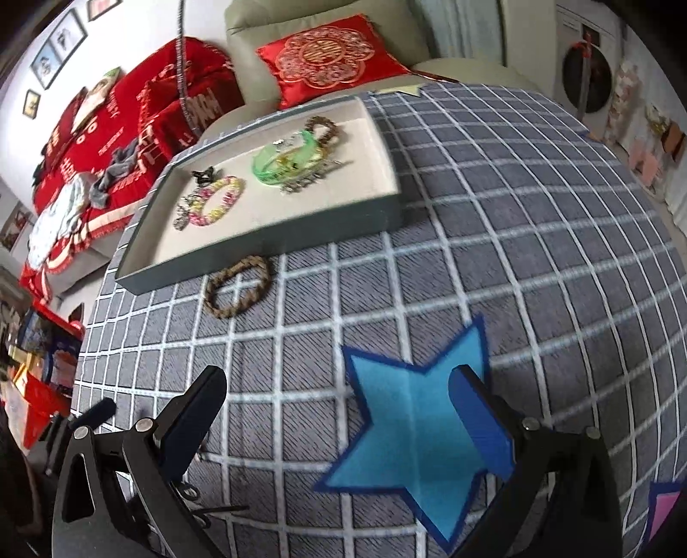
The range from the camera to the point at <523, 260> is 14.7 centimeters.
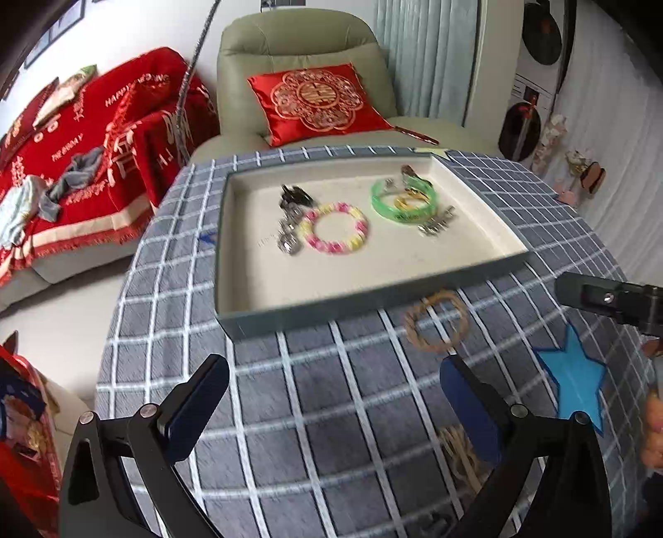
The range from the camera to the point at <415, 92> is 91.3 centimeters.
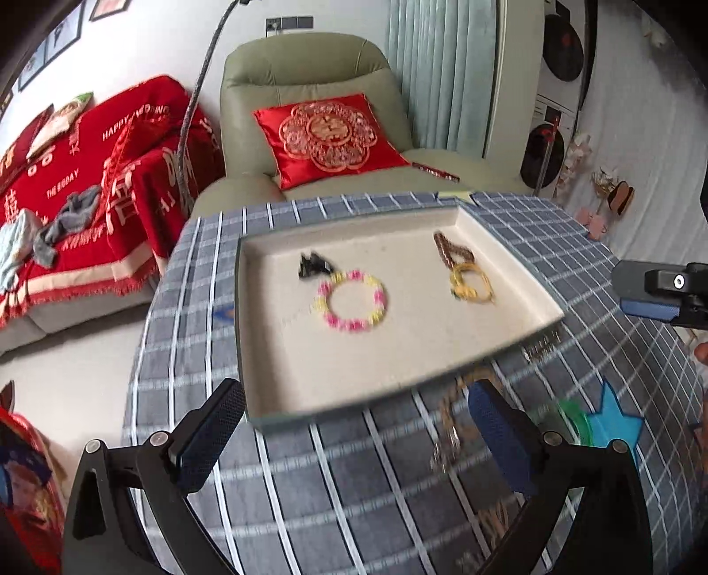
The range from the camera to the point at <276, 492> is 14.2 centimeters.
